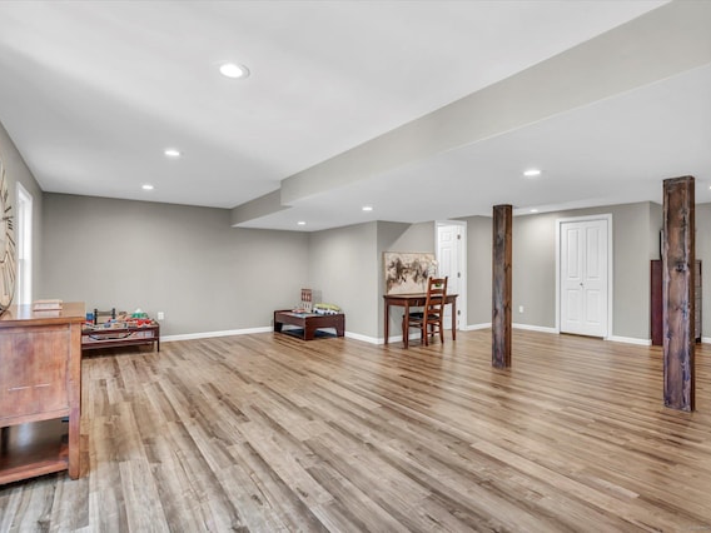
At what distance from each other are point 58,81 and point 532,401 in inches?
169

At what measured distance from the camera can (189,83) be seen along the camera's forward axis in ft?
7.76

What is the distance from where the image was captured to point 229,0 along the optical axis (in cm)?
165

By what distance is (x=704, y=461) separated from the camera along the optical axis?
2479 millimetres

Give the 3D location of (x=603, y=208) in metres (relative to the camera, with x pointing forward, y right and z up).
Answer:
(6.62, 4.09, 0.96)

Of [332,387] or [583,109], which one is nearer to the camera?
[583,109]

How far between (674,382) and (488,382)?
1.54 metres

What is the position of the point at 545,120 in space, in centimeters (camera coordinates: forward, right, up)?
(221, 105, 81)

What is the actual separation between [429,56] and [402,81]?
0.98ft

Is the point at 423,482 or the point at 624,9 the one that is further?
the point at 423,482

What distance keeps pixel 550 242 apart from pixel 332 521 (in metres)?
6.82

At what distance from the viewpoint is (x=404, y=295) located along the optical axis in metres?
6.41

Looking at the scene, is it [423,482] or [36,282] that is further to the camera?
[36,282]

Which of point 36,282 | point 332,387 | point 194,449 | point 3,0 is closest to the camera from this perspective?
point 3,0

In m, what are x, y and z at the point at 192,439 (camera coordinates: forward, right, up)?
(2.77, -1.15, -1.22)

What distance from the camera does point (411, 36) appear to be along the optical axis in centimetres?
192

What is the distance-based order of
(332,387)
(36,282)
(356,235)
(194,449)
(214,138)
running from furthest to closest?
(356,235) > (36,282) > (332,387) > (214,138) > (194,449)

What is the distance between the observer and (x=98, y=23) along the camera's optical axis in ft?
5.88

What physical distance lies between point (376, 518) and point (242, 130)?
9.17ft

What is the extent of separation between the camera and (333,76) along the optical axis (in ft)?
7.54

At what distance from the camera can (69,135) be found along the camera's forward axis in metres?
3.29

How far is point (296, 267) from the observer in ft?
26.4

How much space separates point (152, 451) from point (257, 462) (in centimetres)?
74
